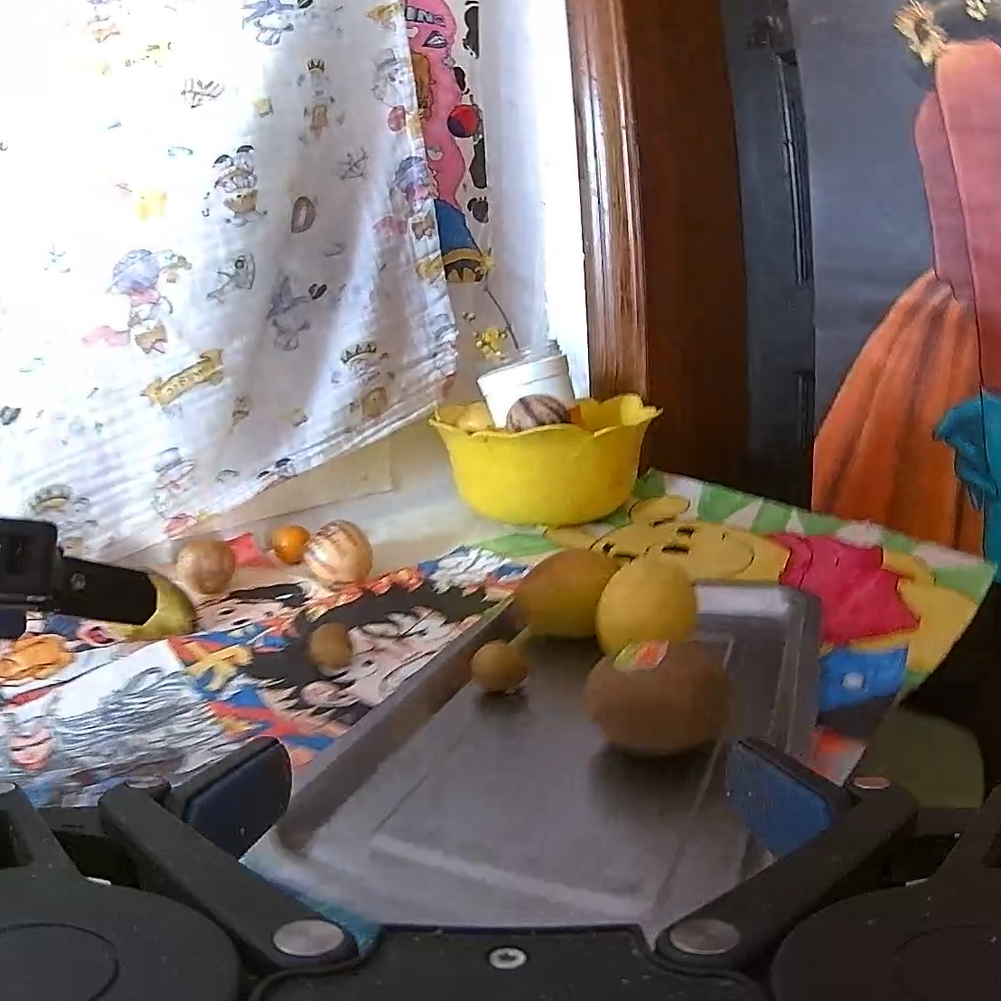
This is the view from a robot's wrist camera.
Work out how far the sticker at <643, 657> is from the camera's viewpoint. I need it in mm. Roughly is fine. 280
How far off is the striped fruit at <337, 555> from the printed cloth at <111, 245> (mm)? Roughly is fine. 305
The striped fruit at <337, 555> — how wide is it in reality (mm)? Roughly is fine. 51
